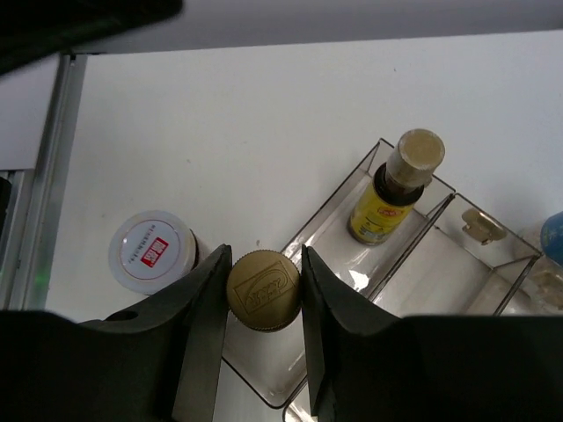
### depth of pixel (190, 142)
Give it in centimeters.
38.4 centimeters.

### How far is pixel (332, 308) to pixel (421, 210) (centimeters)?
29.3 centimeters.

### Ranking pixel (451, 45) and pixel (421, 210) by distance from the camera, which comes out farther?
Pixel (451, 45).

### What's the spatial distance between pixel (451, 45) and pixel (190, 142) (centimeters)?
33.9 centimeters.

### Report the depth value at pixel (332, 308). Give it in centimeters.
8.2 centimeters.

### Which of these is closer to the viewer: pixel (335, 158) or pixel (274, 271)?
Pixel (274, 271).

